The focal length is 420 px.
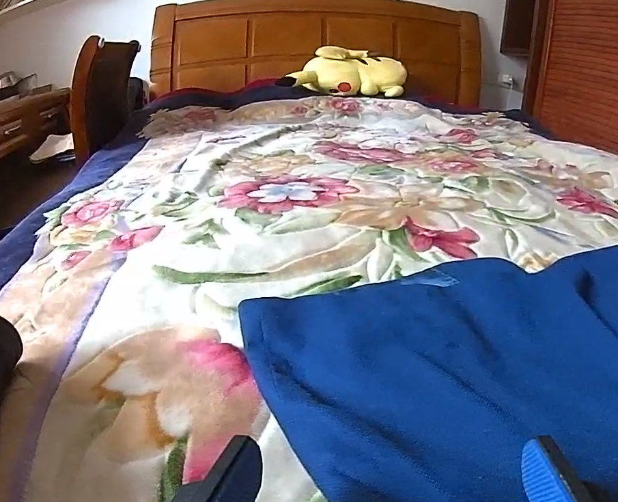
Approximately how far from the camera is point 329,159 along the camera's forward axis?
80.9 cm

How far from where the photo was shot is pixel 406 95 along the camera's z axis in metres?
1.55

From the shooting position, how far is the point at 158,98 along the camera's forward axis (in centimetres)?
146.7

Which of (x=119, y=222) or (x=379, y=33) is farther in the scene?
(x=379, y=33)

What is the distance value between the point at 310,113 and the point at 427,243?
1.02 meters

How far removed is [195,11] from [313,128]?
2.987 ft

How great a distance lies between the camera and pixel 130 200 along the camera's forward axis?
641 millimetres

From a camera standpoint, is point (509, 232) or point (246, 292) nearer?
point (246, 292)

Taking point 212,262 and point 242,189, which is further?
point 242,189

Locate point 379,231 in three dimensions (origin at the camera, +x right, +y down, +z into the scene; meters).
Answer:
(0.080, -0.023, 0.480)

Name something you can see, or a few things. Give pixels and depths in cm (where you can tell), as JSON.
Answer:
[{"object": "blue garment", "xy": [539, 370]}, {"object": "yellow plush toy", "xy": [351, 72], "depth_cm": 146.8}, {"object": "floral bed", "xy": [279, 220], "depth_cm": 51.6}]

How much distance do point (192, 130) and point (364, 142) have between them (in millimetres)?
533

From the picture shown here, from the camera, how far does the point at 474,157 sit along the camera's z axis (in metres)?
0.92

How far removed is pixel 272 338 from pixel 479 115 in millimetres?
1572

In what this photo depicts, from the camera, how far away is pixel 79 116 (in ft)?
3.14

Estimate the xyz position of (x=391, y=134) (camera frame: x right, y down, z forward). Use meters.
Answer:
(0.221, -0.337, 1.158)

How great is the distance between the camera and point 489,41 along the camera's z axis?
173.7 cm

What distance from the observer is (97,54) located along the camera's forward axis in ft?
3.00
